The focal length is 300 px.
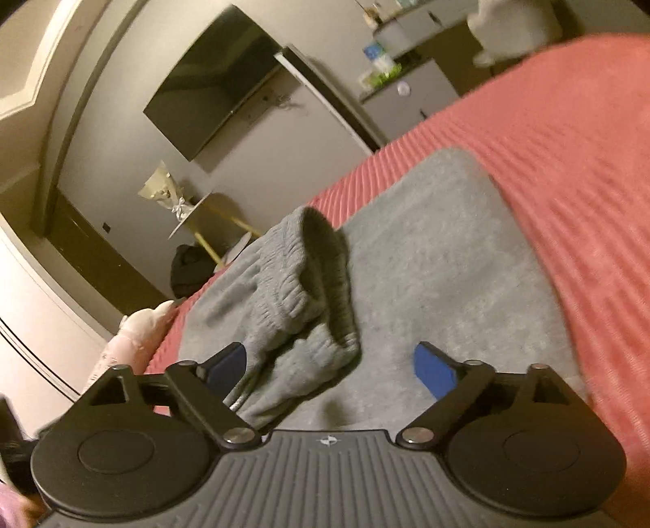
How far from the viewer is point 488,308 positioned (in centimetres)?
15.8

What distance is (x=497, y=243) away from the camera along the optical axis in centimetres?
16.9

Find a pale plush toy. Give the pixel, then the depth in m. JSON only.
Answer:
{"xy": [138, 333], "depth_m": 0.697}

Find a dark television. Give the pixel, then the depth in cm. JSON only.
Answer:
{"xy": [211, 94], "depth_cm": 160.9}

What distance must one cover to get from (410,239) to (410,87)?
1302mm

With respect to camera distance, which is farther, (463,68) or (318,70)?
(318,70)

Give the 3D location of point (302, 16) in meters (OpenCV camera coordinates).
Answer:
(-0.156, -1.481, 1.247)

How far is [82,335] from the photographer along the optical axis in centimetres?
187.0

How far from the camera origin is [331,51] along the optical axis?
1.382m

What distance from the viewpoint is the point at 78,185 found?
2275mm

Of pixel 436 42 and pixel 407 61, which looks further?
pixel 407 61

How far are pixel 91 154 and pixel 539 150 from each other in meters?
3.179

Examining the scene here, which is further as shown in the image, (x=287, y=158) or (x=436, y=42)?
(x=287, y=158)

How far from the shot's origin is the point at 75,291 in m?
3.158

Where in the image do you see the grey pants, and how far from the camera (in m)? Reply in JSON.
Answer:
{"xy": [427, 276], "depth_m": 0.193}

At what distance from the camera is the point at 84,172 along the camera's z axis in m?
2.158

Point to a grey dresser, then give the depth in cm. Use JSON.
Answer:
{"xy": [410, 94], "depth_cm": 118.4}

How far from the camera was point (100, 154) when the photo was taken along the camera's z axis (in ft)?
6.616

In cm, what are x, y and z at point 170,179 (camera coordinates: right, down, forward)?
(-115.2, -72.1, 191.7)

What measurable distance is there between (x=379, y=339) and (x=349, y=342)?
0.066 feet

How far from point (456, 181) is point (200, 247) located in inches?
95.87
